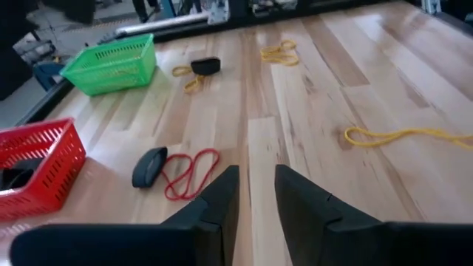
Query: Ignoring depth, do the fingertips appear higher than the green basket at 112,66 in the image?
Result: No
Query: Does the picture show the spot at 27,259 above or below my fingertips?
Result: Below
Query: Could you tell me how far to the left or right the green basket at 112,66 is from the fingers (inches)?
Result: Left: 8.9 in
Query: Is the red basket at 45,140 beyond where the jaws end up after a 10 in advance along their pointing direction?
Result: No
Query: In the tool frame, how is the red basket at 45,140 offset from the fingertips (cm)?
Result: Left: 26.4 cm, down: 5.7 cm, forward: 19.3 cm
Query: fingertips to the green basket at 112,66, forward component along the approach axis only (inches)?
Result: 12.9 in
